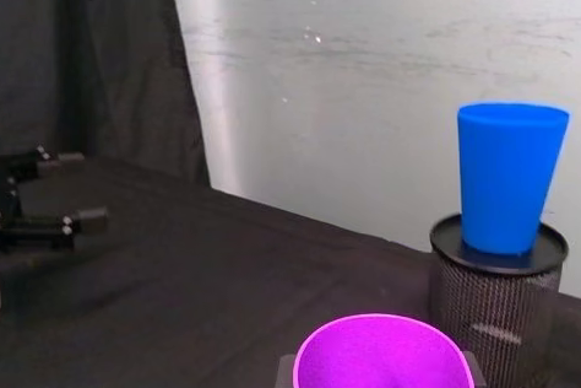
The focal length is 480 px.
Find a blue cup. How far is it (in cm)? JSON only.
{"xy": [509, 140], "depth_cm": 25.6}
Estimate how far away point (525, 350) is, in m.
0.292
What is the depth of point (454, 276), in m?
0.286
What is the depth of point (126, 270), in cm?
47.0
